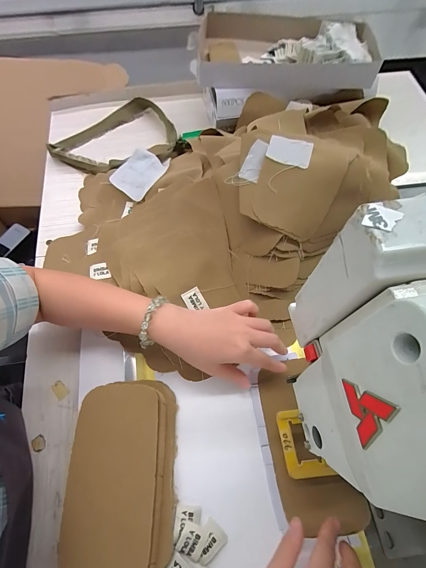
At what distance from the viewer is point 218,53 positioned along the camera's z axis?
641 mm

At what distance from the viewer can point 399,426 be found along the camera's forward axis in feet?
0.431

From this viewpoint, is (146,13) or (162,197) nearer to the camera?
(162,197)

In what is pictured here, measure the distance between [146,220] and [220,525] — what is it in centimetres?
42.4

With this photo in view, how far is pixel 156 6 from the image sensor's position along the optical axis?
3.086 feet

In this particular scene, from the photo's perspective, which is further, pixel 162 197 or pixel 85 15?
pixel 85 15

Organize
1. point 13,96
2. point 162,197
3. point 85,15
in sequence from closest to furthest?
point 162,197
point 13,96
point 85,15

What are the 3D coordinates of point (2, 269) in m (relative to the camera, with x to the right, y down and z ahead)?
(-0.229, -0.012, 0.281)

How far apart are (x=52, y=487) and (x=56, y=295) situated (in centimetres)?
23.6

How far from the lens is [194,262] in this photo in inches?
15.92

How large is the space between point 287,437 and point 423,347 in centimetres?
23.0

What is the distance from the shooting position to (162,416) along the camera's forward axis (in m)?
0.297

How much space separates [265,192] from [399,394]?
0.284m

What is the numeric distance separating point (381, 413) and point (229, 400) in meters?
0.221

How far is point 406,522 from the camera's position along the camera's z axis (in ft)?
0.827

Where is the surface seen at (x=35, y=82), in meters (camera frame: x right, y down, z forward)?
(-0.446, -0.480, 0.725)

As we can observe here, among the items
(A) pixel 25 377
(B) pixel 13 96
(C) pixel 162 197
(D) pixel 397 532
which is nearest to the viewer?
(D) pixel 397 532

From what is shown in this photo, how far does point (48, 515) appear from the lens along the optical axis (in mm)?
265

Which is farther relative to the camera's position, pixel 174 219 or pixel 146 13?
pixel 146 13

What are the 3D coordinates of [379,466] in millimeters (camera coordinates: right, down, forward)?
(88, 100, 141)

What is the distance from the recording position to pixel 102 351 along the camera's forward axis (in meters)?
0.358

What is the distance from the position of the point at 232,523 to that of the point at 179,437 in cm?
10.6

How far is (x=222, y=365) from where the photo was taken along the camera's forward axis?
1.009 ft
